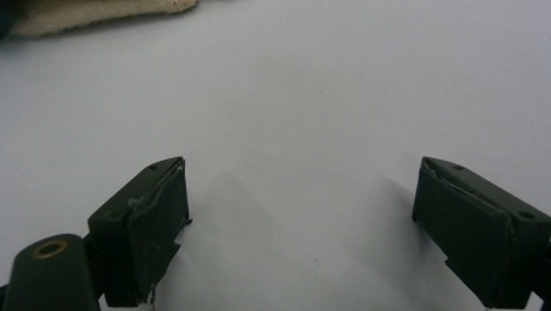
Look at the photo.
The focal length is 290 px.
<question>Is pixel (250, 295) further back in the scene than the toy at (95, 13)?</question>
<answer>No.</answer>
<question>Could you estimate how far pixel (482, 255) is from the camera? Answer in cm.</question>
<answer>6.4</answer>
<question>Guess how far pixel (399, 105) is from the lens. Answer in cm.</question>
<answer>12.9</answer>
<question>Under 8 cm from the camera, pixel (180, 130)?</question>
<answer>No.</answer>
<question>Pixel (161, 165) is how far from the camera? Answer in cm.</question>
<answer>8.4</answer>
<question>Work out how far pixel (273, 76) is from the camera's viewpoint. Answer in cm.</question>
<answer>13.7</answer>
